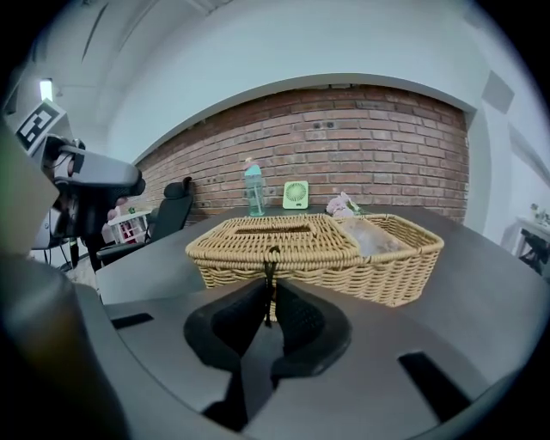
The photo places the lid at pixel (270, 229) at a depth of 7.0 inches.
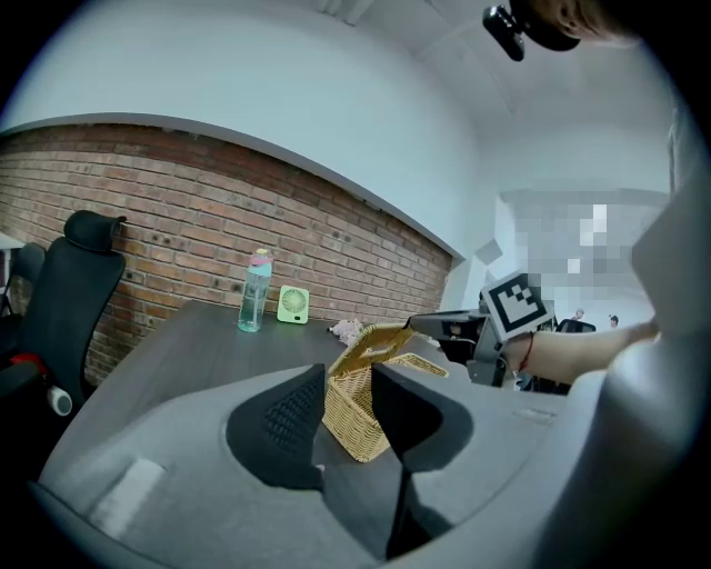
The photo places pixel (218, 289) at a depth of 23.6 inches.
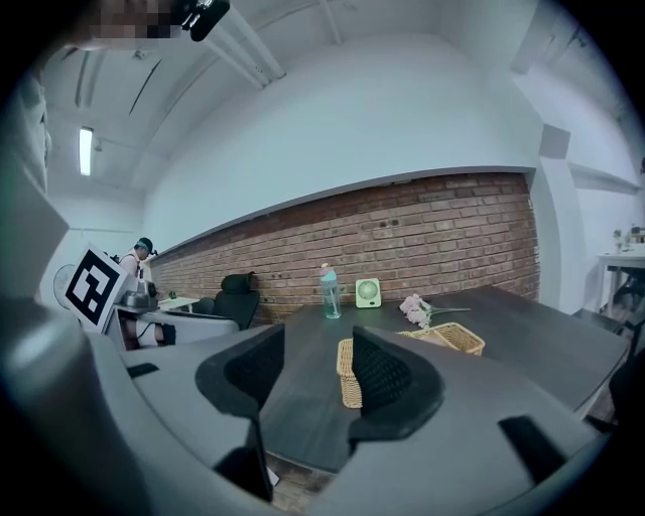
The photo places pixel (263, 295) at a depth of 44.8 inches.
